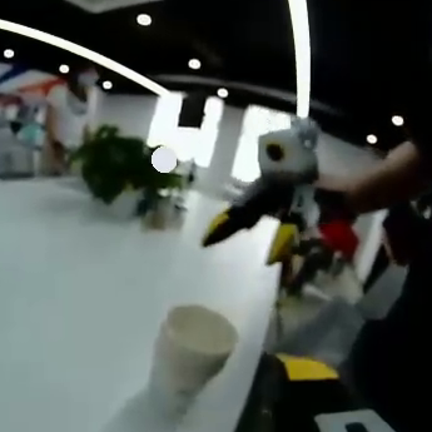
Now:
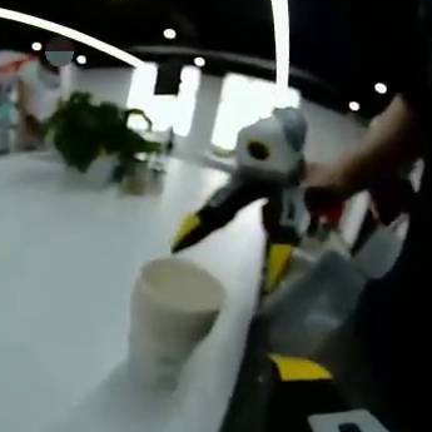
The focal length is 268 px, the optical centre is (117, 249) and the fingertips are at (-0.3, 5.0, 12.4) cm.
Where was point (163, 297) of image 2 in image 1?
[185, 341]
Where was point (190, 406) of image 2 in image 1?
out of view
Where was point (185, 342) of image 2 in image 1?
[201, 377]
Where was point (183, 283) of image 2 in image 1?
[203, 329]
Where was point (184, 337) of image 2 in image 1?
[200, 374]
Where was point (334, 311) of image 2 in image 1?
[341, 348]
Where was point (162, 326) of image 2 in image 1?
[182, 365]
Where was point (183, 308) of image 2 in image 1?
[202, 351]
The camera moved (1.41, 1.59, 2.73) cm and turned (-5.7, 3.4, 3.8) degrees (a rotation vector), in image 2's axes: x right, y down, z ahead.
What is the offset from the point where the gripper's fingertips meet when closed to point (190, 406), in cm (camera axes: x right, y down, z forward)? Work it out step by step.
Same point in image 1: out of view, so can't triangulate
Estimated depth ≈ 22.0 cm
Right of the camera ≈ 7.1 cm
Down from the camera ≈ 15.2 cm
Offset = (right, down, depth) - fingertips = (7.1, 15.2, 22.0) - (-0.3, 5.0, 12.4) = (7.4, 10.2, 9.6) cm
If I closed now, would that point be between the fingertips? no
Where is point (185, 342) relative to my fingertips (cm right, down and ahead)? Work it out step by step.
Same point in image 1: (201, 377)
Lens distortion: too large to triangulate
Estimated depth ≈ 19.3 cm
Right of the camera ≈ 5.3 cm
Down from the camera ≈ 7.1 cm
Offset = (right, down, depth) - fingertips = (5.3, 7.1, 19.3) - (-0.3, 5.0, 12.4) = (5.6, 2.1, 6.9) cm
If I closed now, would that point be between the fingertips? no
